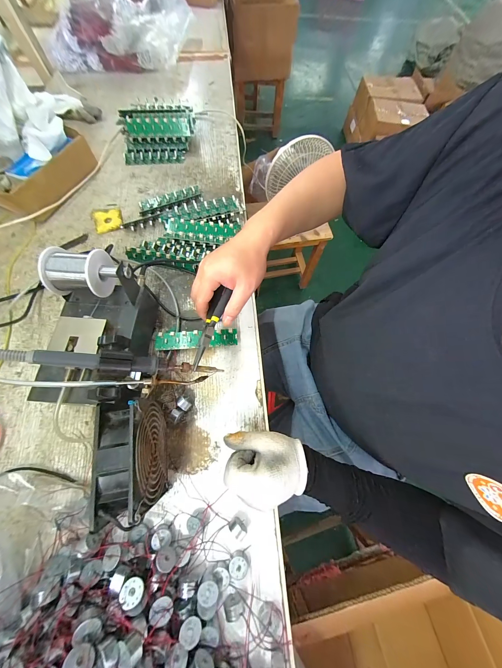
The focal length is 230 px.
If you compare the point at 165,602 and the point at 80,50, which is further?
the point at 80,50

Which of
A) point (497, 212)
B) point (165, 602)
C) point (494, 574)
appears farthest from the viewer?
point (165, 602)

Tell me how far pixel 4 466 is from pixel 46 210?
18.45 inches

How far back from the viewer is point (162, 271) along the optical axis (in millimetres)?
458

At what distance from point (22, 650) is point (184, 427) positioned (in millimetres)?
240

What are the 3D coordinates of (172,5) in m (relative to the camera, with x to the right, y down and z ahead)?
(-0.226, -0.952, 0.670)

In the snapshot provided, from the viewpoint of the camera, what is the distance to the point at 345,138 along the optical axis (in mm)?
1664

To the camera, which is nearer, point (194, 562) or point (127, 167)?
point (194, 562)

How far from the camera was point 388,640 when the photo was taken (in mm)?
508

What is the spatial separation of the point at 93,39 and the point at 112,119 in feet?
0.757

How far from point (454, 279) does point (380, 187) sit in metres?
0.141

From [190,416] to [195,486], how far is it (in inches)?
3.72

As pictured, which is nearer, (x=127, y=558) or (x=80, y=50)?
(x=127, y=558)

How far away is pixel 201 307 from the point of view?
1.067ft

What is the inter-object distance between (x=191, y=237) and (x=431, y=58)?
244.8cm

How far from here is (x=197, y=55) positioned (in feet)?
2.327

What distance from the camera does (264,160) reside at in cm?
109.6

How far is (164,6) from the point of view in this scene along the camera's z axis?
662 millimetres

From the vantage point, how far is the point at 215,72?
67.3 cm

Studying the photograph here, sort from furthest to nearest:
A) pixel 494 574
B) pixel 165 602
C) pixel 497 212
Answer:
pixel 165 602
pixel 494 574
pixel 497 212

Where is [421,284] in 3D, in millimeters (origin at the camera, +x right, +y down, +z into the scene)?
(175, -50, 239)

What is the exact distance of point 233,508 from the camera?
32.8cm

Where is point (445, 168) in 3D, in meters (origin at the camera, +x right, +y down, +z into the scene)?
(0.183, -0.156, 0.217)
